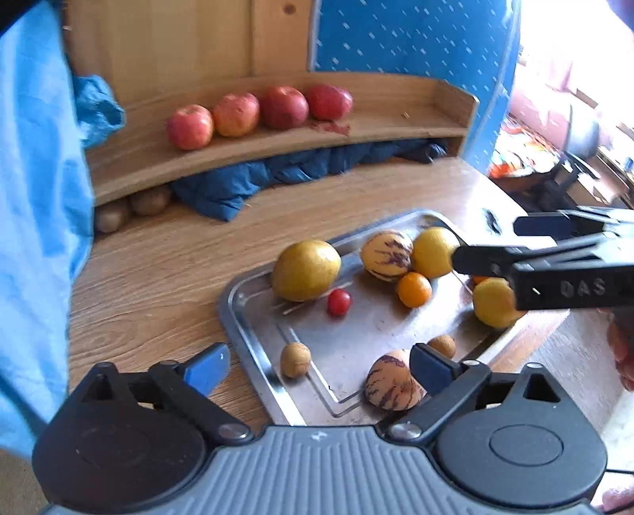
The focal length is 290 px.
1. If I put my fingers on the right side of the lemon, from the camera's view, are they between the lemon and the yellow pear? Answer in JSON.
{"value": "no"}
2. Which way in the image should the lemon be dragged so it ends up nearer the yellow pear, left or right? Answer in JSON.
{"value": "left"}
